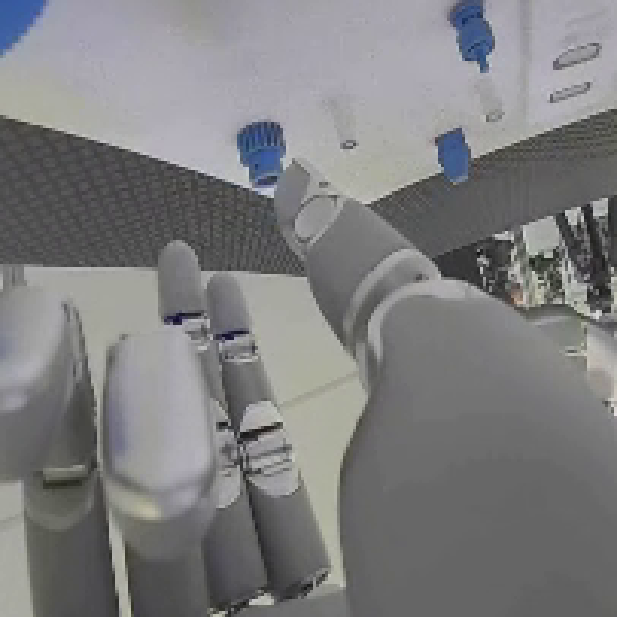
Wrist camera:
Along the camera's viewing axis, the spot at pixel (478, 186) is 0.375 meters out.
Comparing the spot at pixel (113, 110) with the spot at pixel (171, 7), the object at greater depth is the spot at pixel (113, 110).
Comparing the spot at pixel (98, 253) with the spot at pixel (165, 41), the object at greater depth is the spot at pixel (98, 253).
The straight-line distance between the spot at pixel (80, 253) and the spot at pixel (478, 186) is 0.349 meters.
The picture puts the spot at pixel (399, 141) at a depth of 0.245 meters.
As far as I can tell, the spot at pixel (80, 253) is 0.268 meters from the camera.
